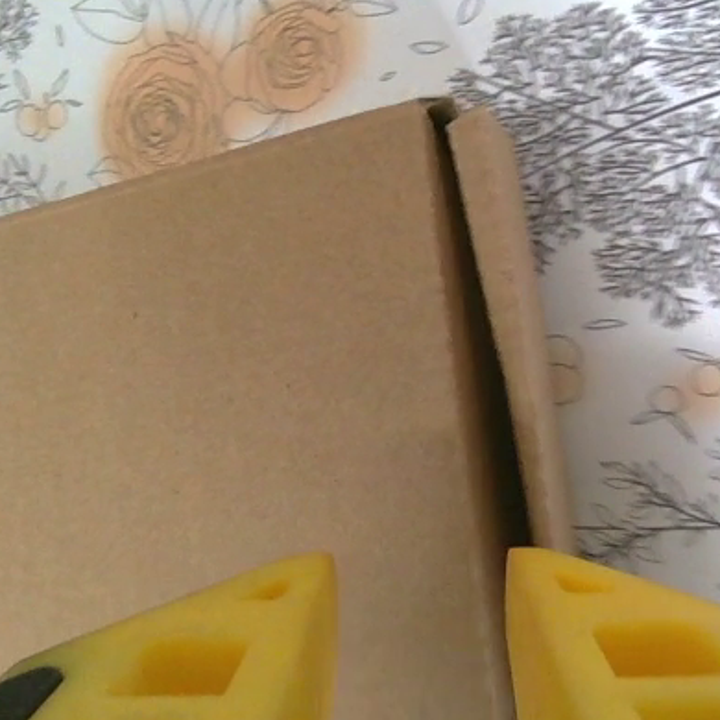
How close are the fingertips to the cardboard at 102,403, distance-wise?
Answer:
around 3.2 inches
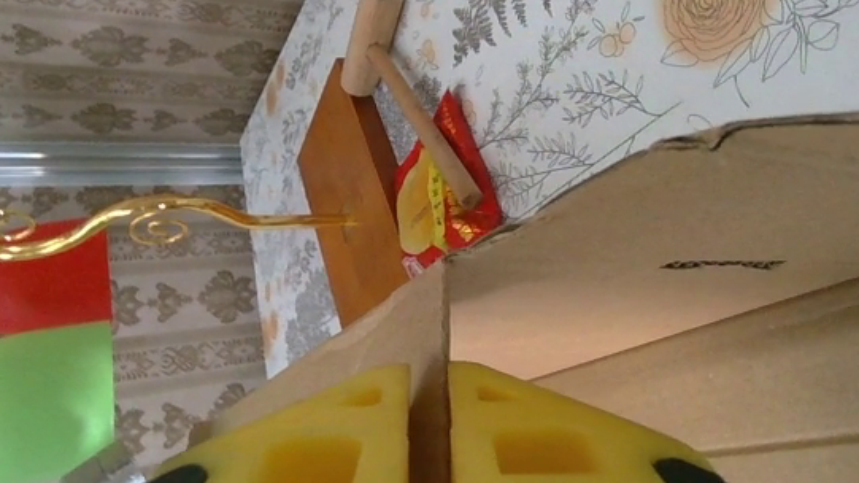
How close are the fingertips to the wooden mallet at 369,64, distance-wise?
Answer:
around 13.3 inches
